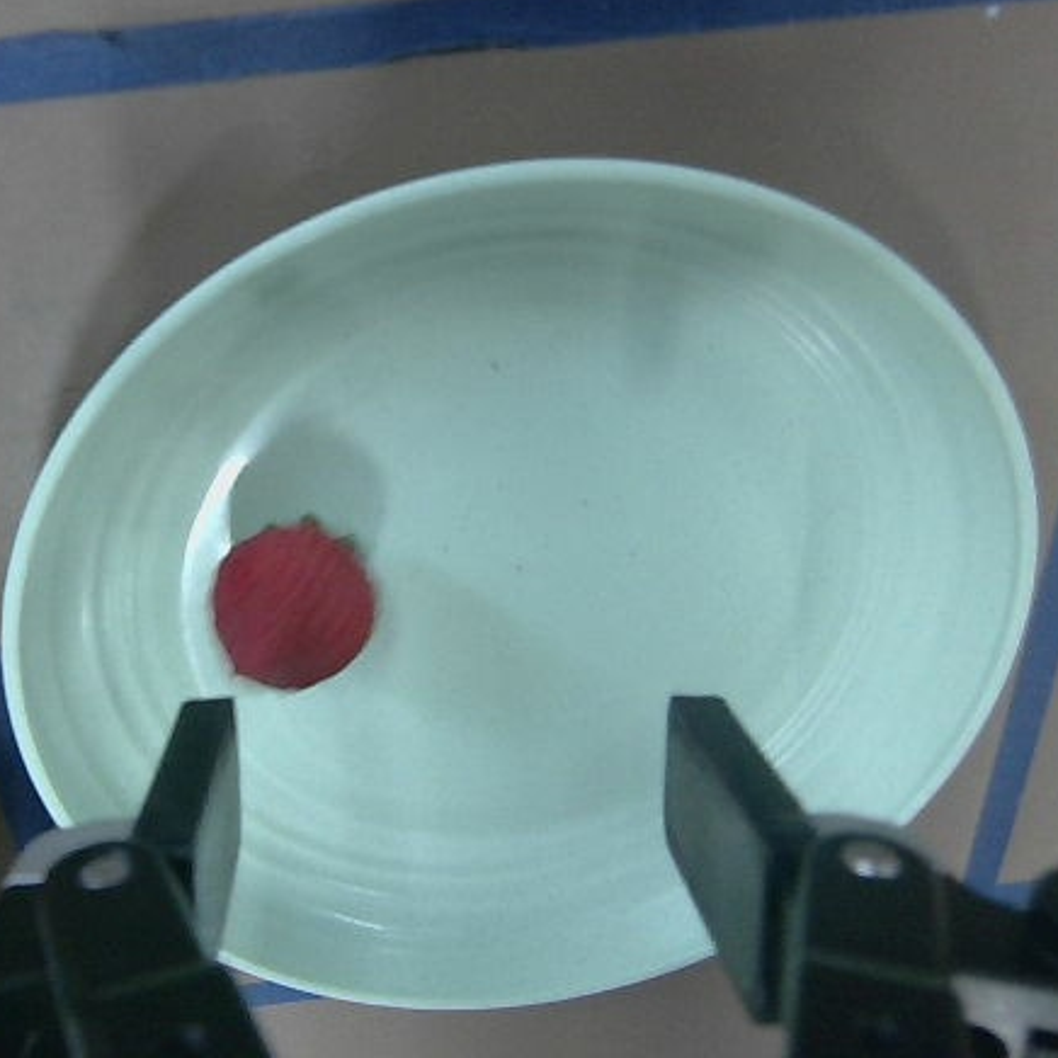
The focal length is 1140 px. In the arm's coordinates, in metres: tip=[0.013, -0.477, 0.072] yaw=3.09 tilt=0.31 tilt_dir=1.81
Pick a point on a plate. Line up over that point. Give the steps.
Plate: at (649, 438)
Spot straight below the gripper: (407, 502)
Gap right in the image ≈ 0.046 m
Gap up in the image ≈ 0.011 m
Image right, in the arm's axes = (cos(yaw), sin(yaw)) = (cos(3.09), sin(3.09)) = (-0.999, 0.052)
Image up, in the arm's axes = (-sin(yaw), cos(yaw)) = (-0.052, -0.999)
Move = gap right × image right + gap up × image up = 0.046 × (-0.999, 0.052) + 0.011 × (-0.052, -0.999) = (-0.047, -0.009) m
New position = tip + move = (0.013, -0.477) + (-0.047, -0.009) = (-0.034, -0.486) m
Length of the move = √((-0.047)² + (-0.009)²) = 0.048 m
Already lined up (within 0.02 m)? 0.048 ≥ 0.02, so no
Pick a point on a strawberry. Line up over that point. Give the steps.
Strawberry: at (292, 586)
Spot straight below the gripper: (407, 502)
Gap right in the image ≈ -0.023 m
Gap up in the image ≈ -0.014 m
Image right, in the arm's axes = (cos(yaw), sin(yaw)) = (cos(3.09), sin(3.09)) = (-0.999, 0.052)
Image up, in the arm's axes = (-sin(yaw), cos(yaw)) = (-0.052, -0.999)
Move = gap right × image right + gap up × image up = -0.023 × (-0.999, 0.052) + (-0.014) × (-0.052, -0.999) = (0.024, 0.013) m
New position = tip + move = (0.013, -0.477) + (0.024, 0.013) = (0.037, -0.464) m
Length of the move = √(0.024² + 0.013²) = 0.027 m
Already lined up (within 0.02 m)? 0.027 ≥ 0.02, so no
